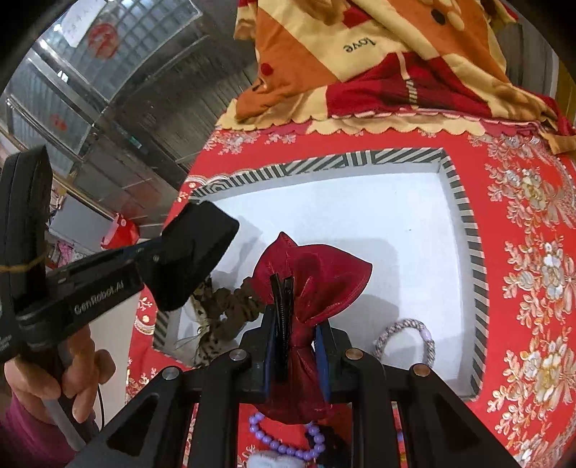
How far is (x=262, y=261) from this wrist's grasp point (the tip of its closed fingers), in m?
0.04

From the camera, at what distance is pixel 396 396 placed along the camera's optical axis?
2.43 inches

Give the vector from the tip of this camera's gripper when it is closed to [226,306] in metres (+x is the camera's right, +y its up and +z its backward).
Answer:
(-0.065, -0.015, -0.081)

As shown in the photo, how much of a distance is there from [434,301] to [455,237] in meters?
0.07

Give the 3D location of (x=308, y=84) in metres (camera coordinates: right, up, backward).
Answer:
(0.031, 0.297, -0.300)

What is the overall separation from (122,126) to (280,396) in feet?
4.02

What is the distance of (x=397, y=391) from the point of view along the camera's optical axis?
0.06m

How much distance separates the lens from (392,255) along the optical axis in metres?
0.19

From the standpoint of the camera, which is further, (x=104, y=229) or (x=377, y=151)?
(x=104, y=229)

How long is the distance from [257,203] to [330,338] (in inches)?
8.69

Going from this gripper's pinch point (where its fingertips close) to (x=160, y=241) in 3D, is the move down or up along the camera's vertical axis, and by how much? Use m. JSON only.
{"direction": "up", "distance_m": 0.047}

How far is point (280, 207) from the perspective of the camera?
25.8cm

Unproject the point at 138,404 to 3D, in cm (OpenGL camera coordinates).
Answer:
(-4.7, -4.6, -4.5)

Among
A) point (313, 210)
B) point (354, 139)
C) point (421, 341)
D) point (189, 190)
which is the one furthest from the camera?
point (189, 190)

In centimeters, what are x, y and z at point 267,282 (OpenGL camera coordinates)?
(-1.3, -1.6, -12.9)

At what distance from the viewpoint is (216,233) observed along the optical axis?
17.8cm

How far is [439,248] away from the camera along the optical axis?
0.17 metres

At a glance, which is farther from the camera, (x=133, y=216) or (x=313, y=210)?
(x=133, y=216)

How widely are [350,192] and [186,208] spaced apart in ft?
0.55

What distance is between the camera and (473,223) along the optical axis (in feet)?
0.44

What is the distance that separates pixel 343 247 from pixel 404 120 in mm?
214

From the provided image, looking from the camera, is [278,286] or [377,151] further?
[377,151]

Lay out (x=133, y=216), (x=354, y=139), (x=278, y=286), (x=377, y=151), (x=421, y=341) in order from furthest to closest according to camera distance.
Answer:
(x=133, y=216) → (x=354, y=139) → (x=377, y=151) → (x=421, y=341) → (x=278, y=286)

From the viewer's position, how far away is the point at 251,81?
508 millimetres

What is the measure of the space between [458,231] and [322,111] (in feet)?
0.87

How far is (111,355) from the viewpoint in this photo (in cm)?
152.8

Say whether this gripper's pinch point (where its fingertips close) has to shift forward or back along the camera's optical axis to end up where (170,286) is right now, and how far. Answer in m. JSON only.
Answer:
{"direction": "forward", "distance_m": 0.032}
